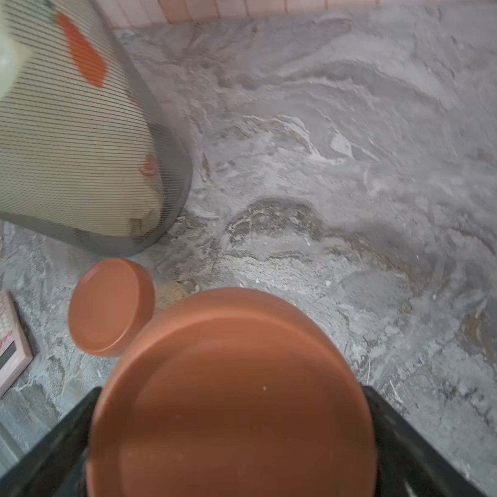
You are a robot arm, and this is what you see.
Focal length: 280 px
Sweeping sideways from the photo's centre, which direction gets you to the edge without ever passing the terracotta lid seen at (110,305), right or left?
Right.
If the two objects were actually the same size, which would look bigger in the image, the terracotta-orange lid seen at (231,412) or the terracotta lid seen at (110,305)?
The terracotta-orange lid.
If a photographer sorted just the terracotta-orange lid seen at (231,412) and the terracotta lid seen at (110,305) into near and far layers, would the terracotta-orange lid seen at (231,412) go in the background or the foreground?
The foreground.
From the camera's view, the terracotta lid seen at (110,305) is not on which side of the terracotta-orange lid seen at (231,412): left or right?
Right.
